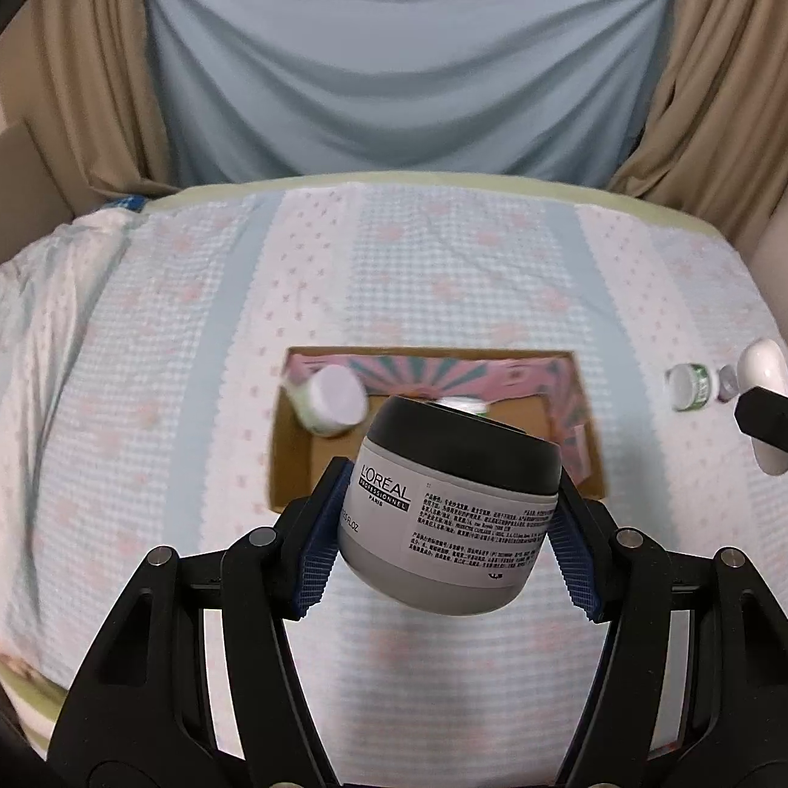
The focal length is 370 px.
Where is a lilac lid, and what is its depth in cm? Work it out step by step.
Position in the image: (330, 399)
Opposite edges: (321, 369), (354, 425)
Span in pixels = √((354 - 321)² + (425 - 369)²) = 65 px
Actual span ≈ 6.8 cm
Distance from the camera = focal length · actual span / span in pixels = 370 · 6.8 / 65 = 38.7 cm
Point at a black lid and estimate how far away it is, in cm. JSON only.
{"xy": [465, 445], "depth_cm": 8.2}
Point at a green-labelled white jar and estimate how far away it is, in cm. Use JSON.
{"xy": [691, 388], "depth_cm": 45.8}
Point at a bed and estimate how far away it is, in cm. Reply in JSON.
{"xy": [145, 365], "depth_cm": 40.2}
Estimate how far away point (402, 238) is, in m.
0.582
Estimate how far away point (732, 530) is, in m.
0.371
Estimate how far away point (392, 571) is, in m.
0.079
